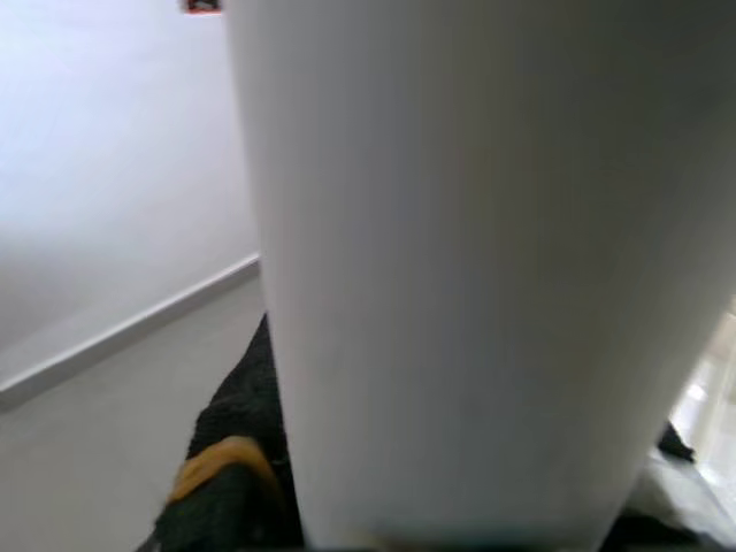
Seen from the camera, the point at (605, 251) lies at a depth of 0.049 meters.
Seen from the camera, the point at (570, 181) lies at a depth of 0.047 meters.
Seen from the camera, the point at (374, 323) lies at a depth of 0.055 meters.
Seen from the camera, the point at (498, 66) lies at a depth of 0.045 meters.
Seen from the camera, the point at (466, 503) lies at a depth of 0.065 meters.
